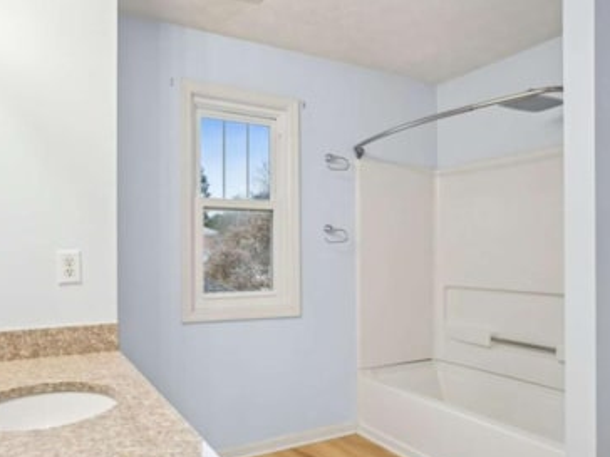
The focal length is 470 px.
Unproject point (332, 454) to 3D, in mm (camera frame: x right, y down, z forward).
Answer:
(162, 1327, 2674)

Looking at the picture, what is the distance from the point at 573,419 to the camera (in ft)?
5.76

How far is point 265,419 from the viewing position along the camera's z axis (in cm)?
272

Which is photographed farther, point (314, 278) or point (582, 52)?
point (314, 278)

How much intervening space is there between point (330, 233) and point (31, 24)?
1899 millimetres

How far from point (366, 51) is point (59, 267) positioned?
85.3 inches

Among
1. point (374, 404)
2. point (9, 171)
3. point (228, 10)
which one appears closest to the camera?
point (9, 171)

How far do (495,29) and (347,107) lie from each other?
96 cm

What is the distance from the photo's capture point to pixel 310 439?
2831mm

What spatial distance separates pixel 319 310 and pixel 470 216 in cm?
121

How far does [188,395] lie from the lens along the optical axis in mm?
2503

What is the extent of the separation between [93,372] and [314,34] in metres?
2.12

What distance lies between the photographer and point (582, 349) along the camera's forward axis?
1.73 metres

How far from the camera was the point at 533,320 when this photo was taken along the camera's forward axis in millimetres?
2773

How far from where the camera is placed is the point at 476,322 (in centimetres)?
308

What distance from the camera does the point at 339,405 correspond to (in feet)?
9.71

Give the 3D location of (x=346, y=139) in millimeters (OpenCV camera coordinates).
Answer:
(271, -579, 3100)

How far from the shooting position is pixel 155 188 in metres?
2.49

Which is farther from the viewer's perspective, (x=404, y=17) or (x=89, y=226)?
(x=404, y=17)

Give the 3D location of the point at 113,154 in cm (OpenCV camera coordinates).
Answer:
(-74, -28, 181)

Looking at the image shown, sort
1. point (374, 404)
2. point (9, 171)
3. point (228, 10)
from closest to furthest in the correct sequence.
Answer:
1. point (9, 171)
2. point (228, 10)
3. point (374, 404)

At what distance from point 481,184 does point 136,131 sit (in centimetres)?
215
